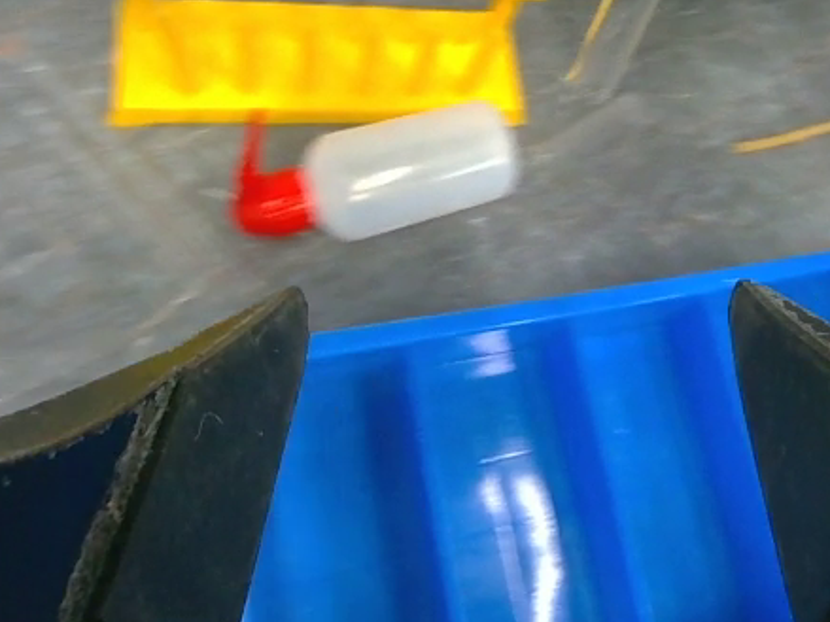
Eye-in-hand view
1. Robot self-check: advance 0.03 m in gripper direction; still short of the blue divided bin at [522, 483]? Return a boolean.
True
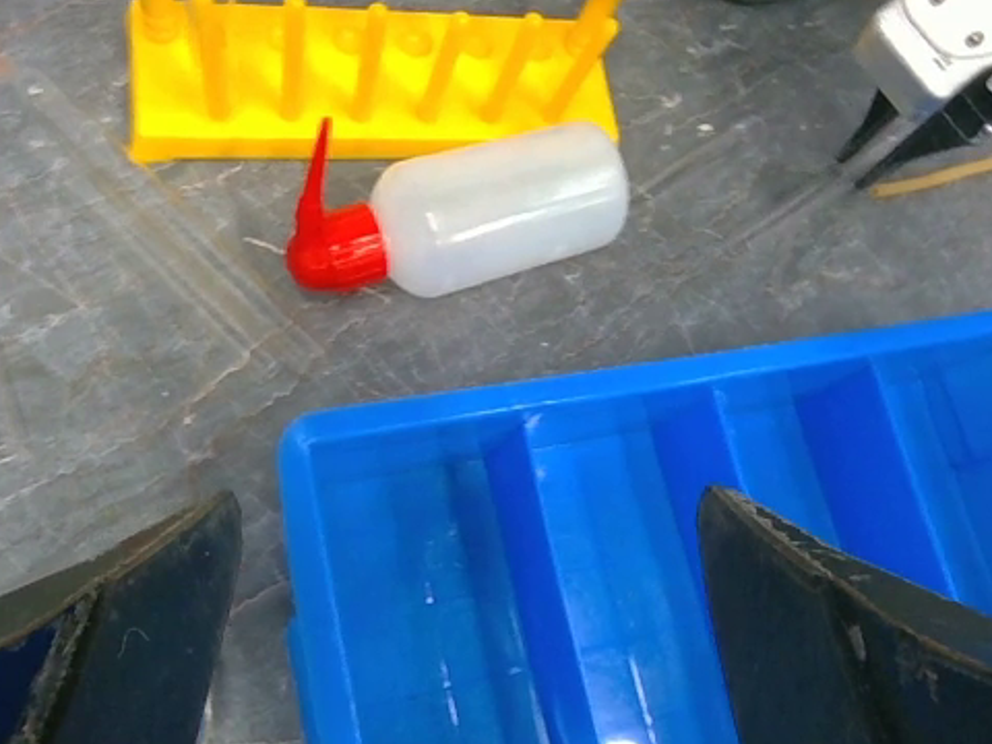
2. Robot self-check: advance 0.1 m in gripper direction; still short of the blue divided bin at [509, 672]? Return a boolean.
False
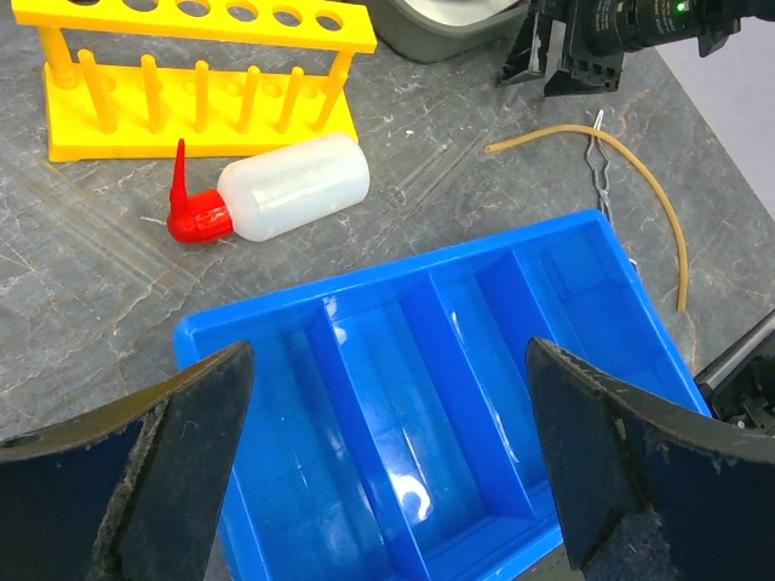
3. Robot self-check: advance 0.1 m in gripper direction; still short of the bottle? Return a boolean.
True
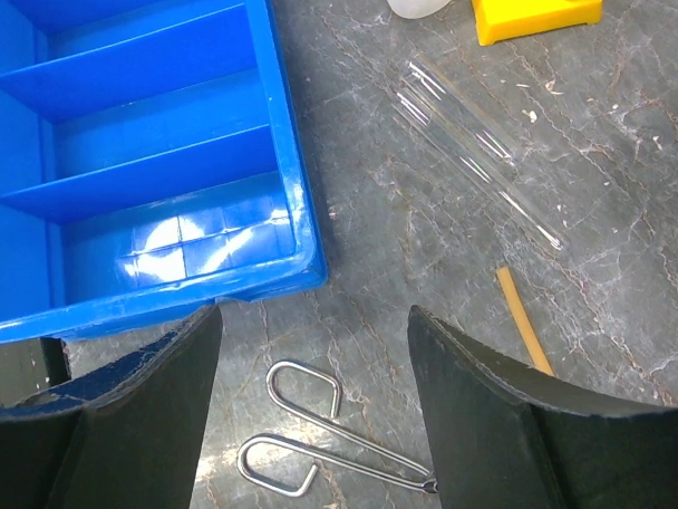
4. Robot self-check: advance 0.02 m in gripper direction; still short of the thin tan rubber tube? Return a boolean.
True
